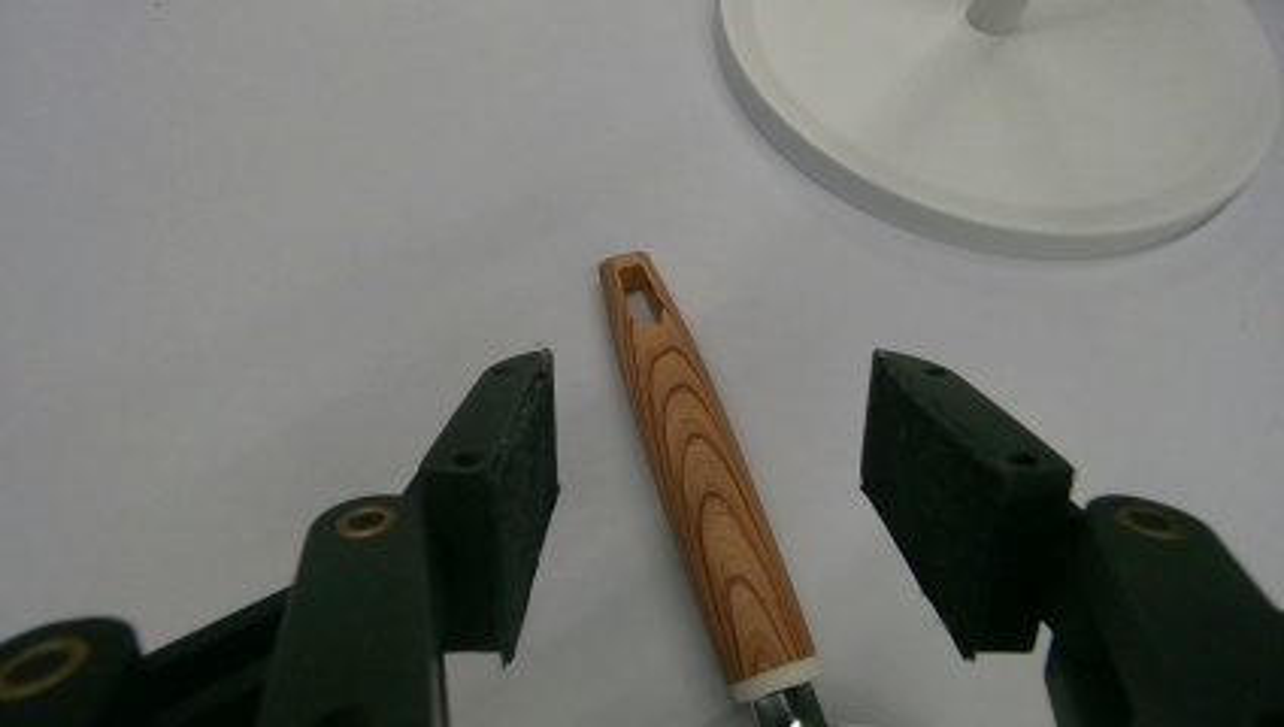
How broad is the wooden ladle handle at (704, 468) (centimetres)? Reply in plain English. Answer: It's about 2.1 centimeters across.
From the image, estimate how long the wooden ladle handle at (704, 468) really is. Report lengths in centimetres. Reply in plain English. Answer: Maybe 11.6 centimeters.
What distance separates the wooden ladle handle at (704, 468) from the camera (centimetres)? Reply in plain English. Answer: That's 15.4 centimeters.
